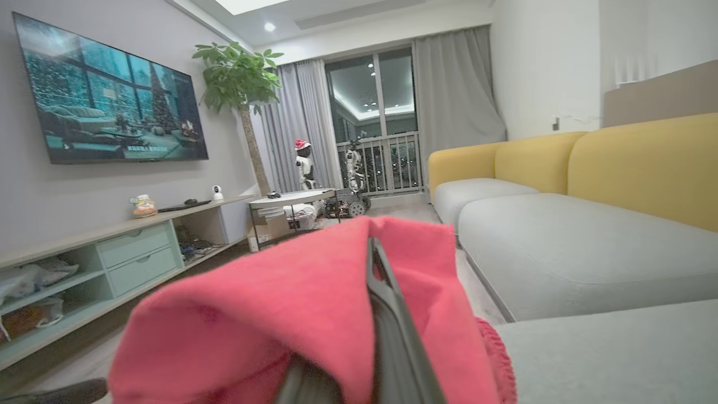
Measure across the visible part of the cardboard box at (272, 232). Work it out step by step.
Real size ≈ 35.2 cm
Edge pixels: (248, 235), (289, 231)
Size in pixels = √((289 - 248)² + (235 - 231)²) = 41 px
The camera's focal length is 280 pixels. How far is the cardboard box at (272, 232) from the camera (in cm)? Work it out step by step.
Depth = focal length · real size / size in pixels = 280 · 35.2 / 41 = 240.4 cm
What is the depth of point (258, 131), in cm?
336.5
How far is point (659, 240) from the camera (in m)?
0.711
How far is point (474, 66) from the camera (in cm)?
332.4
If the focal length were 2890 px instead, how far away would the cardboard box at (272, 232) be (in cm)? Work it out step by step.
Depth = focal length · real size / size in pixels = 2890 · 35.2 / 41 = 2481.2 cm
